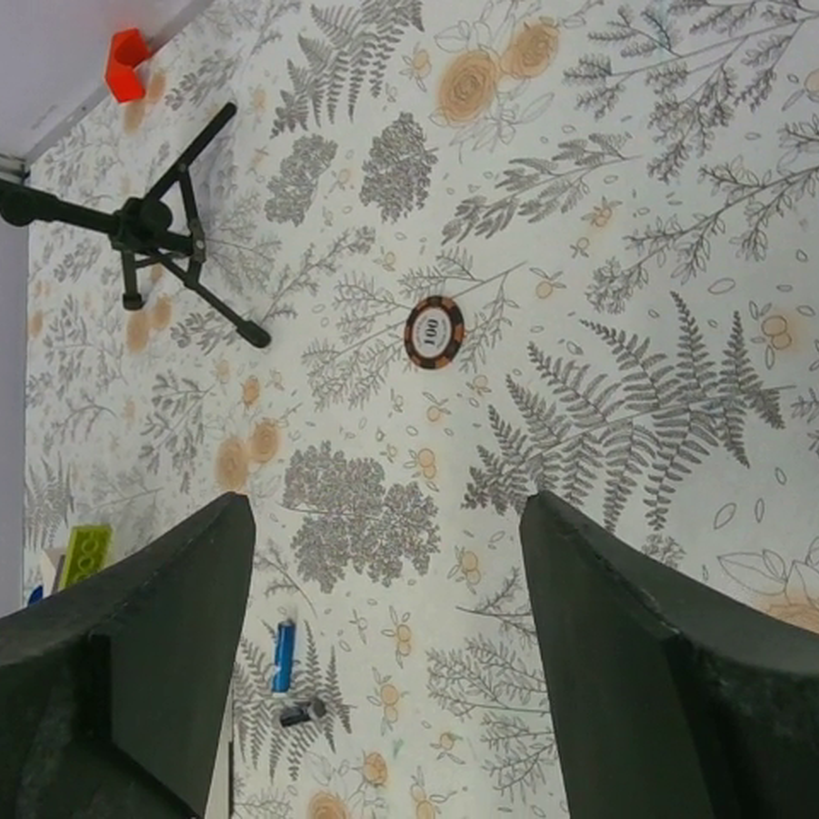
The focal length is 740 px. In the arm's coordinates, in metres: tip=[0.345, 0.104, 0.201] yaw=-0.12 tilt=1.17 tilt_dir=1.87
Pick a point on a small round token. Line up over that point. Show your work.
Small round token: pixel (435, 316)
Spot straight below the gripper: (733, 506)
Offset right in the picture ~ -0.145 m
Offset up in the picture ~ 0.101 m
Picture right, in the arm's axes = (cos(yaw), sin(yaw)) = (cos(-0.12), sin(-0.12)) = (0.993, -0.120)
Picture up, in the arm's axes = (-sin(yaw), cos(yaw)) = (0.120, 0.993)
Move = offset right * picture right + offset up * picture up = -0.145 * (0.993, -0.120) + 0.101 * (0.120, 0.993) = (-0.132, 0.118) m
New position = tip + move = (0.345, 0.104) + (-0.132, 0.118) = (0.213, 0.222) m
Distance to move = sqrt((-0.132)**2 + 0.118**2) = 0.177 m
Lined up before moving (within 0.02 m)? 0.177 >= 0.02, so no
